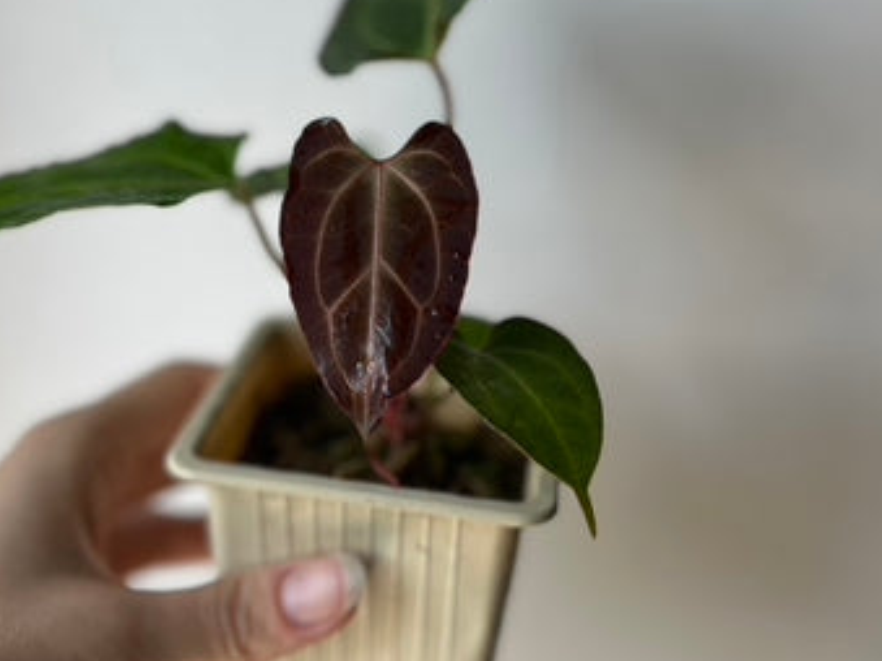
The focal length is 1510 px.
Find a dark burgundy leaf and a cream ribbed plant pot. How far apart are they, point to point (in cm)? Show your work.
Dark burgundy leaf: pixel (378, 258), depth ≈ 27.2 cm
Cream ribbed plant pot: pixel (399, 547), depth ≈ 33.0 cm
Gap in the image plane ≈ 6.3 cm
Depth gap = 33.0 - 27.2 = 5.8 cm
Distance = sqrt(gap in the image plane^2 + depth gap^2) = sqrt(6.3^2 + 5.8^2) = 8.6 cm
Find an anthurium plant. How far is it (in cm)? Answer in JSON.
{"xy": [357, 219], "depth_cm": 27.6}
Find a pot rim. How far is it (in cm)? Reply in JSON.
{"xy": [323, 485], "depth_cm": 31.8}
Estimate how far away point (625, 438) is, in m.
0.401
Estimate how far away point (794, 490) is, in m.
0.397
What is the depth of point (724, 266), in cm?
38.0
